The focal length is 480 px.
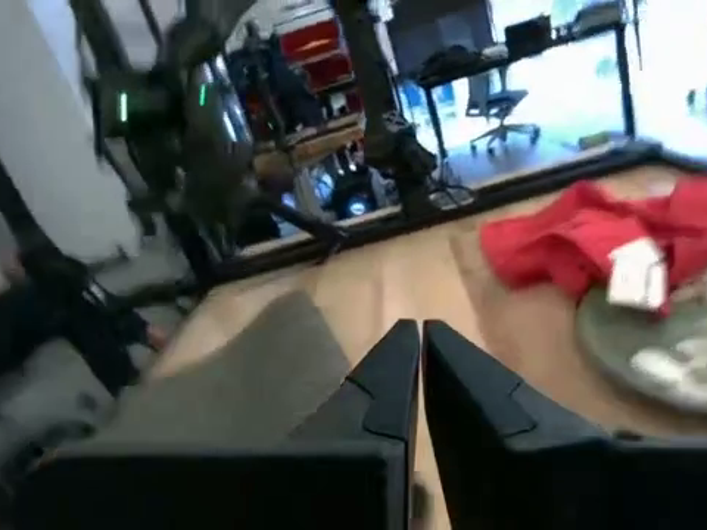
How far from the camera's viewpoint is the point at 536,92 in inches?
161.50

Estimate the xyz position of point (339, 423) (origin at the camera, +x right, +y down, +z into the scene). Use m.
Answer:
(-0.002, 0.021, 0.062)

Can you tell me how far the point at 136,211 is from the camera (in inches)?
21.18

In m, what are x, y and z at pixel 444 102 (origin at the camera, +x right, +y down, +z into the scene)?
(0.776, -1.385, 4.034)

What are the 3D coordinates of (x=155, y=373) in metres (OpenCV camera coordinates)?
(-0.234, 0.128, 0.584)

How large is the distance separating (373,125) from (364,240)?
0.595ft

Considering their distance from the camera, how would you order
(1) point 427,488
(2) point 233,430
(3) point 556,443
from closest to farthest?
(3) point 556,443, (1) point 427,488, (2) point 233,430

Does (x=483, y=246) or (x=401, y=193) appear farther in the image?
(x=401, y=193)

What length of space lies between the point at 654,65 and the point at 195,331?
449.3 centimetres

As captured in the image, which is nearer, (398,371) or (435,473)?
(398,371)

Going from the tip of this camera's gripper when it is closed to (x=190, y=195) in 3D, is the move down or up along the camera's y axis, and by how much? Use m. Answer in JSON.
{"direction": "up", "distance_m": 0.098}

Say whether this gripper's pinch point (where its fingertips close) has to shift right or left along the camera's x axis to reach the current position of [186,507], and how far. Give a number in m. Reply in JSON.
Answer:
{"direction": "left", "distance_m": 0.030}

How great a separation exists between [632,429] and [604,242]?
18.5cm

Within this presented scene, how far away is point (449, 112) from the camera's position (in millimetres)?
4066

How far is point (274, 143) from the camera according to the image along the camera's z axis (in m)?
2.153

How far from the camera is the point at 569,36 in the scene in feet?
10.078

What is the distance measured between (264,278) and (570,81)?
4200 millimetres

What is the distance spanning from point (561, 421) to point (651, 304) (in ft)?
1.144

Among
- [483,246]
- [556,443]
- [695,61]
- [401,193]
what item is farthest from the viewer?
[695,61]

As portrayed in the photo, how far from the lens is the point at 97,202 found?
3183 mm

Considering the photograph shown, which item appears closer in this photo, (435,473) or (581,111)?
(435,473)

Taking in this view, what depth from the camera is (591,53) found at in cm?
395.8

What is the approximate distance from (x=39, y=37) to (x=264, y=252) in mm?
2905

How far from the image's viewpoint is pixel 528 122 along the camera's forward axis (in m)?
4.146

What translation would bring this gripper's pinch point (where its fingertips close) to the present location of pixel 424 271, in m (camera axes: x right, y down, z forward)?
(0.073, -0.010, 0.494)

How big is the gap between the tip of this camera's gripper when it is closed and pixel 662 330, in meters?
0.309

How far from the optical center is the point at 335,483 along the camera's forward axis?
0.035 meters
